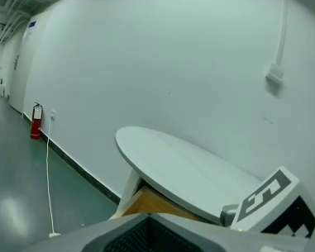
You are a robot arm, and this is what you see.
### Please report the distance between the lens and the red fire extinguisher located at (35, 121). Use centimetres. No need to be exact. Reply in plain English.
I'd say 117 centimeters.

### What's the z-distance of the surface at (111, 122) from the camera, in centimetres? No need to be exact. Reply in plain English.
Close to 91 centimeters.

### Tell me how far into the scene the surface at (184, 237) sits, measured from the camera. Use centimetres. No need to be exact. Reply in plain English.
Its depth is about 6 centimeters.

